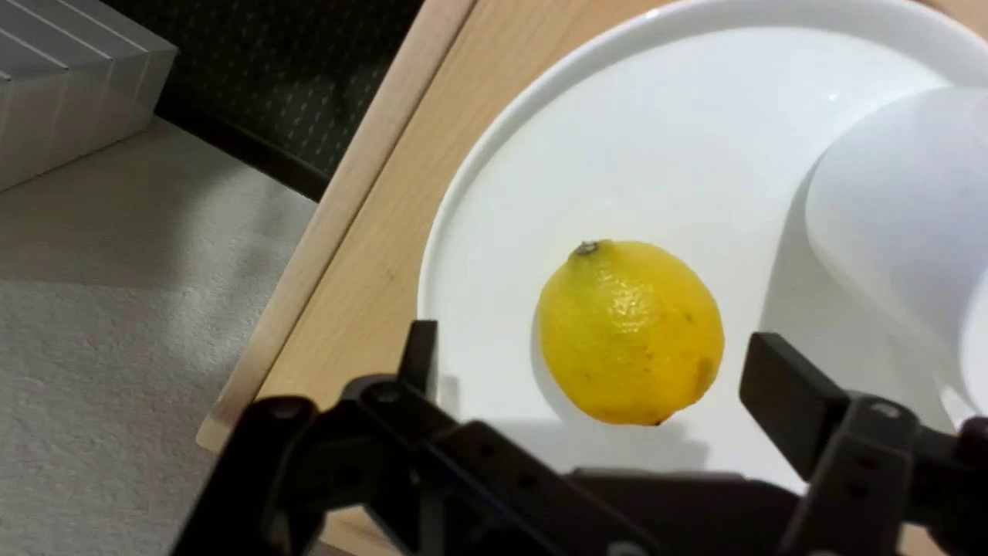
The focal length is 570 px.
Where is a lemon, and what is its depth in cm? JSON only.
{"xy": [629, 315], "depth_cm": 19.2}
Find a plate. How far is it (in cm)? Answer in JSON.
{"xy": [657, 145], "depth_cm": 22.4}
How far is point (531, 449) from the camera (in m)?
0.29
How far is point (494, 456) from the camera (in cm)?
8.9
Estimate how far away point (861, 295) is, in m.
0.20
